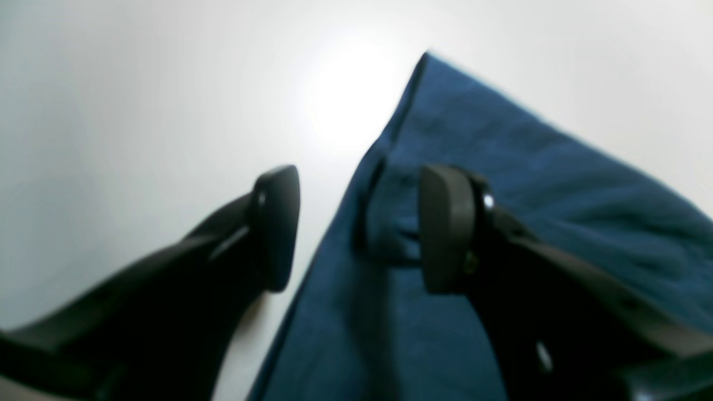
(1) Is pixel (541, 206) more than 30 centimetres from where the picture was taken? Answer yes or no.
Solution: No
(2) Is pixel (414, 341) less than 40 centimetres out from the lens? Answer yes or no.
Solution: Yes
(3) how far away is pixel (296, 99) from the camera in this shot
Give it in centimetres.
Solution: 15.6 centimetres
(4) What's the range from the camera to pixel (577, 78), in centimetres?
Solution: 19.5 centimetres
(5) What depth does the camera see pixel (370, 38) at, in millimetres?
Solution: 170 millimetres
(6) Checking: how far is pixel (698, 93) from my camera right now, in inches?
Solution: 8.5 inches
